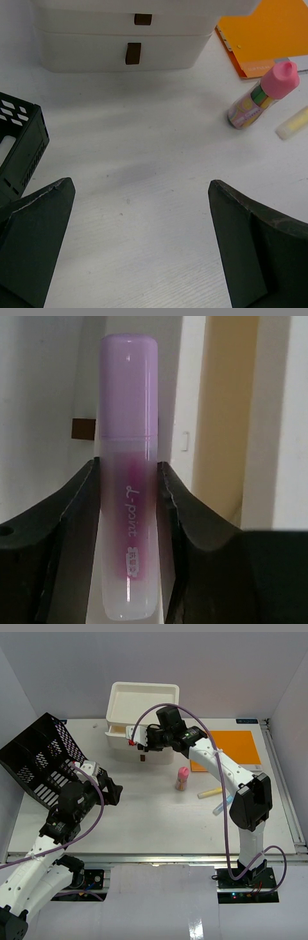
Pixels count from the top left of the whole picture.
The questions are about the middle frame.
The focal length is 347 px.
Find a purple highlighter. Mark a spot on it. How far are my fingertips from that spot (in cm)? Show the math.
Where the fingertips would meet: at (129, 469), depth: about 14.9 cm
Purple highlighter: at (128, 479), depth: about 13.8 cm
Forward = object depth - fingertip depth = 13.8 - 14.9 = -1.1 cm
Right of the fingertips: about 0.0 cm
Down from the fingertips: about 0.3 cm
Total distance = sqrt(forward^2 + right^2 + down^2) = sqrt((-1.1)^2 + 0.0^2 + 0.3^2) = 1.1 cm
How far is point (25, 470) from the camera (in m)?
0.340
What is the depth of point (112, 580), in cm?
14.2
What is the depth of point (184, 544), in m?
0.063
